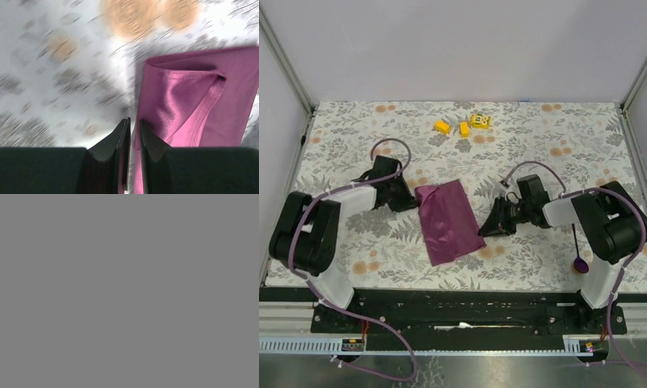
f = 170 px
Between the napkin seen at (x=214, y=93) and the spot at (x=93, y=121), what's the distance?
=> 0.122 m
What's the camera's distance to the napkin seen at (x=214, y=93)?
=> 0.173 m
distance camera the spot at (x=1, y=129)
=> 0.112 m
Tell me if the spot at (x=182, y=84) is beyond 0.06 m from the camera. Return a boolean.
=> true
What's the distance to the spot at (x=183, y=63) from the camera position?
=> 0.143 m
